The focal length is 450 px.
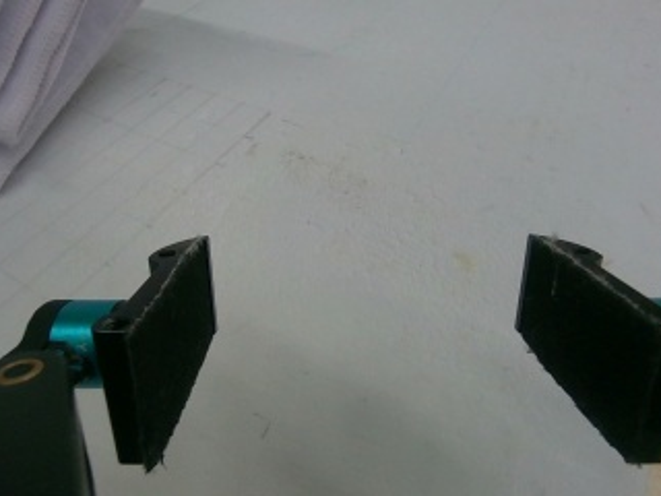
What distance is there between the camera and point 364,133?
0.233m

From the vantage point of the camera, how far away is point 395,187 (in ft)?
0.681

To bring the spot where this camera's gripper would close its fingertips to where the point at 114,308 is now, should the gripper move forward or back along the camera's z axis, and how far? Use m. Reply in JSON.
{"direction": "back", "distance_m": 0.035}

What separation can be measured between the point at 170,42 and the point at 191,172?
0.142 meters

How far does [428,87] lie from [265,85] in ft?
0.312

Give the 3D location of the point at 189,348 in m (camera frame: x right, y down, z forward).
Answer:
(-0.028, 0.020, 0.088)

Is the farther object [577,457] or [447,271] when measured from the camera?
[447,271]

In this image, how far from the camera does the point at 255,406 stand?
14.4 centimetres

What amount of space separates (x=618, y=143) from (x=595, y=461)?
0.163 m

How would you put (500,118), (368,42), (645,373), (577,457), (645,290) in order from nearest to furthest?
(645,373)
(577,457)
(645,290)
(500,118)
(368,42)

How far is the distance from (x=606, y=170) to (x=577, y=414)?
0.416 feet

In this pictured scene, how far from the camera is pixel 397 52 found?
28.7 cm

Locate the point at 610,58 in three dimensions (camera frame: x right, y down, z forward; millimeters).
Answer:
(172, -116, 278)

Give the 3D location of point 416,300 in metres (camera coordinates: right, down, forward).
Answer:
(0.032, 0.020, 0.169)

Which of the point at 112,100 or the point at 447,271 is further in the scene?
the point at 112,100

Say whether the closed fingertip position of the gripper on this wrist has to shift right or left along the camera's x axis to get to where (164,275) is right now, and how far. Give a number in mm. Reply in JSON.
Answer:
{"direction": "left", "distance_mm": 37}

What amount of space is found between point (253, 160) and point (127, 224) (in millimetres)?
66

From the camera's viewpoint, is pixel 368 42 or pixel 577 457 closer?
pixel 577 457

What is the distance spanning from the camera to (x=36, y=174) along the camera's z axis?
217 millimetres

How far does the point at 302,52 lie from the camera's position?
0.289 m

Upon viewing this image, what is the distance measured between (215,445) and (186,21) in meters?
0.300

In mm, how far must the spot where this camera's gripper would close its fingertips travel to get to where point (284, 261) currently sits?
73

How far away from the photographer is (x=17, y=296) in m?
0.171

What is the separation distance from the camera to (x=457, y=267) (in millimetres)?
179

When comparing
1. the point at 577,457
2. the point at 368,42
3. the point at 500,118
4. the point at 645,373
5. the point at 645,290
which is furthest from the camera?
the point at 368,42

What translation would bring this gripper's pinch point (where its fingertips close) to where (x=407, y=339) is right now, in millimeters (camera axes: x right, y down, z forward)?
(21, 26, 46)

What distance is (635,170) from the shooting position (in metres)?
0.215
